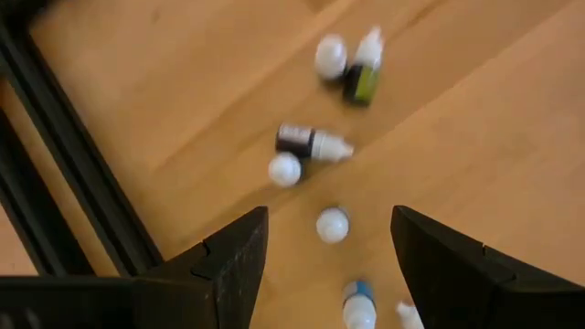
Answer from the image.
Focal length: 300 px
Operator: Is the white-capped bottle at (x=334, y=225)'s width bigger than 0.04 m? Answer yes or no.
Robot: no
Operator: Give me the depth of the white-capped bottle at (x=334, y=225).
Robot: 178 mm
